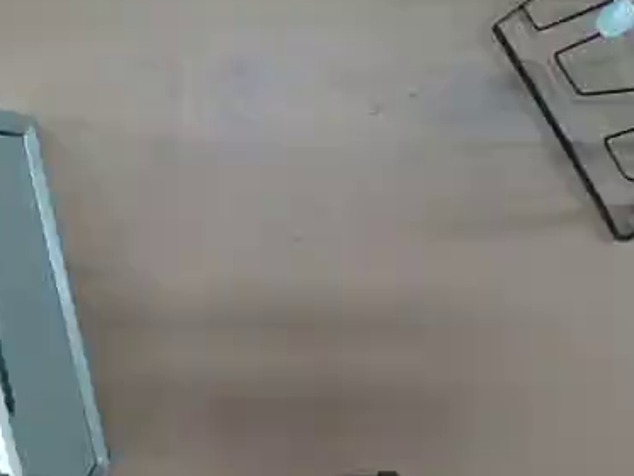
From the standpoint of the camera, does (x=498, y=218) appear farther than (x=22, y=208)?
Yes

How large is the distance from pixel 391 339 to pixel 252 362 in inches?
5.21

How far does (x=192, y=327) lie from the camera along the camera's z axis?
608mm

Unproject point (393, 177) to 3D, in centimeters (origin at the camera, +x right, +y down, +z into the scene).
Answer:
(6.7, -5.3, 60.8)

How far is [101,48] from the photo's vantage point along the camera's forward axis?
22.74 inches

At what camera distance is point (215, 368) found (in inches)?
24.15

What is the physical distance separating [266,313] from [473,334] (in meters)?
0.19

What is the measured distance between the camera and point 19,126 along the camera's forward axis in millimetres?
546

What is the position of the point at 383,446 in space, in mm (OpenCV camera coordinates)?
(63, 201, 633)

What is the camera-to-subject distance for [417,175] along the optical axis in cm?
60.9

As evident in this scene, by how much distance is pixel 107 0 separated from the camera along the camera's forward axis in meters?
0.57

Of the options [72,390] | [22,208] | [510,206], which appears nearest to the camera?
[22,208]

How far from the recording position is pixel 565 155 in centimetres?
61.7

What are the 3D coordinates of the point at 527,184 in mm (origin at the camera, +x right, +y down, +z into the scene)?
(186, -47, 618)

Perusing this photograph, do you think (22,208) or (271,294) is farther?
(271,294)

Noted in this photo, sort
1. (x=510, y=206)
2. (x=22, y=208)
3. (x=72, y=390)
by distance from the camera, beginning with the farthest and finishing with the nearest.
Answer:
(x=510, y=206), (x=72, y=390), (x=22, y=208)

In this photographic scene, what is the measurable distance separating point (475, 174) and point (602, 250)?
0.14 metres

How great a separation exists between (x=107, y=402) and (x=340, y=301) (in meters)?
0.24

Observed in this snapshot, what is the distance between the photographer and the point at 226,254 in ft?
1.98

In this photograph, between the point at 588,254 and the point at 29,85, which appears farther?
the point at 588,254

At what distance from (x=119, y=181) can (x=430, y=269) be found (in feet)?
0.97

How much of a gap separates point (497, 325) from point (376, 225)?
0.15 meters

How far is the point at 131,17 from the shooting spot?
1.893 ft
